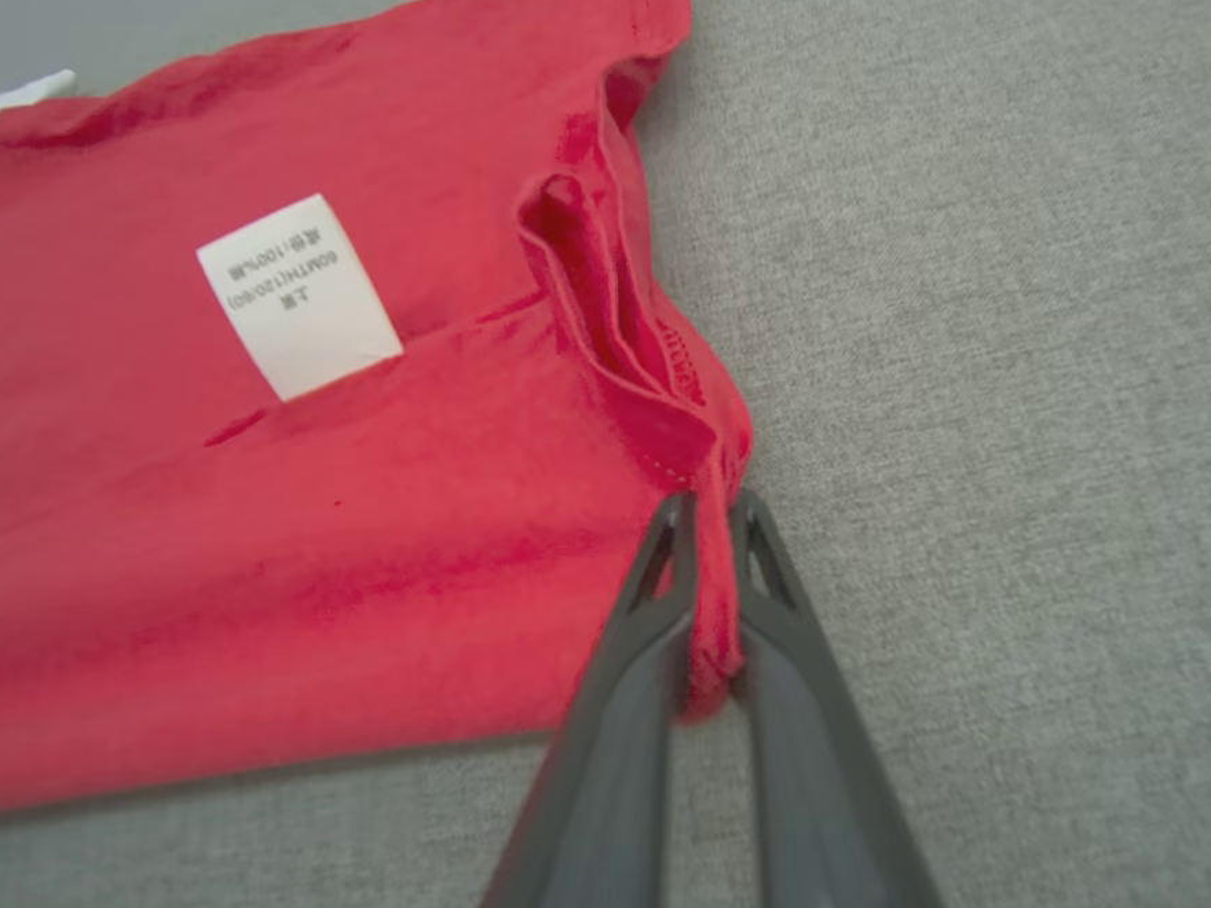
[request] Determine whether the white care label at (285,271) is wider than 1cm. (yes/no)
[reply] Yes.
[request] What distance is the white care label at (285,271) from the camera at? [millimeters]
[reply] Approx. 122mm.
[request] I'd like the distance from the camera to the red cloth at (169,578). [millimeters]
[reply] Approx. 121mm.
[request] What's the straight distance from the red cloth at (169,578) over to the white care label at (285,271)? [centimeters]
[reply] Approx. 6.0cm.
